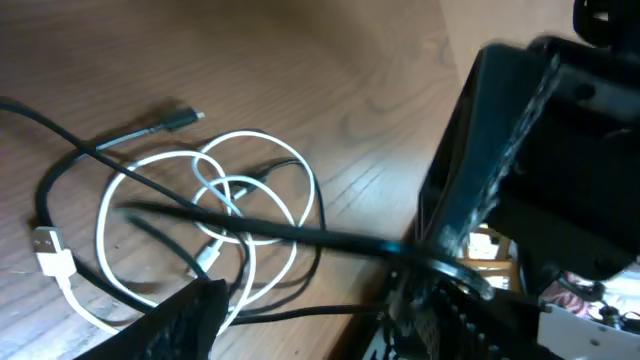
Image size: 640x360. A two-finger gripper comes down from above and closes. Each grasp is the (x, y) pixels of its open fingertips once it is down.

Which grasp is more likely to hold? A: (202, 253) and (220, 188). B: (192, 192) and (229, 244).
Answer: A

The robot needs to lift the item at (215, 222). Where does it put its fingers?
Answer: [[202, 241], [217, 197]]

